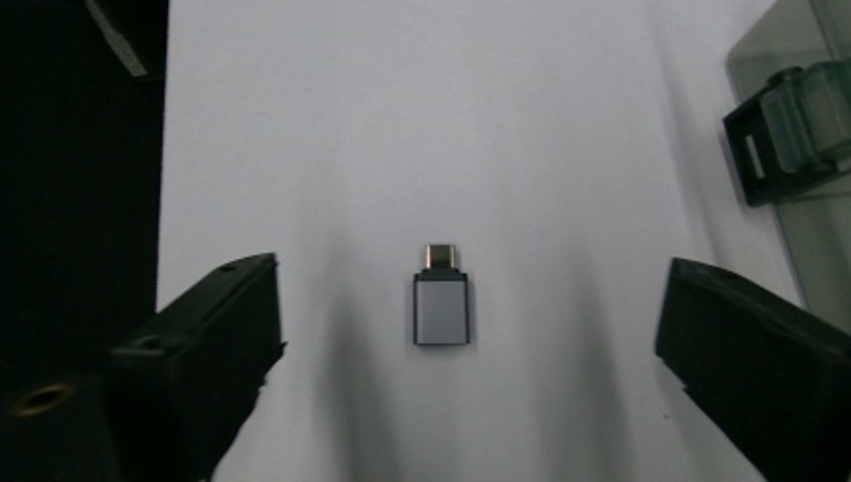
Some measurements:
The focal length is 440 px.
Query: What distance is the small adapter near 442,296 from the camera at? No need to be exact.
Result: Its depth is about 11 centimeters.
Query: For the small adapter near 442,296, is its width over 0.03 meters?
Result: No.
